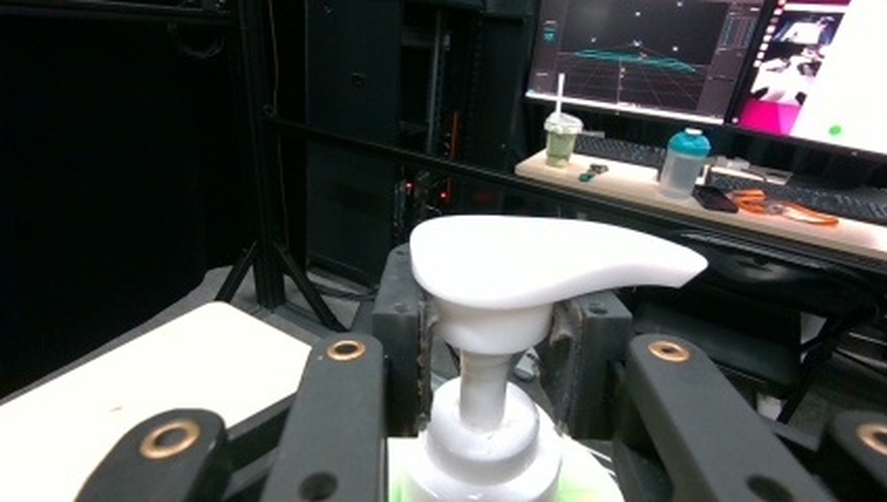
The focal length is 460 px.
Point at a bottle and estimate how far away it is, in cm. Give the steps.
Location: (689, 143)
Opposite edges: (671, 198), (694, 130)
Size in pixels = √((694 − 671)² + (198 − 130)²) = 72 px
True size ≈ 16.4 cm
Depth = focal length × true size / size in pixels = 460 × 16.4 / 72 = 104.8 cm
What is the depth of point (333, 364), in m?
0.07
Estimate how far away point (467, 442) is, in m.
0.10
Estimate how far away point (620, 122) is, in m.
1.51
